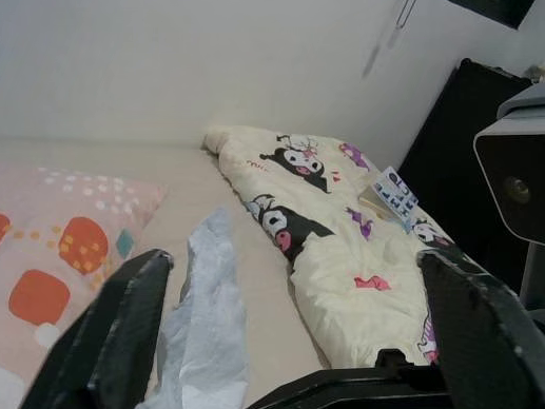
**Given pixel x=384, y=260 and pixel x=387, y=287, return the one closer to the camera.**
Pixel x=387, y=287.

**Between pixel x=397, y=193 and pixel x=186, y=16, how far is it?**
74.5 centimeters.

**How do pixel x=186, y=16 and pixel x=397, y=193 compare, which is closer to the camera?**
Pixel x=186, y=16.

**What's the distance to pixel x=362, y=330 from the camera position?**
68.0 centimeters.

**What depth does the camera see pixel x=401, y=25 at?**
134.9 centimeters.

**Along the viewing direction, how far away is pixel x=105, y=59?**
88.7 centimeters.

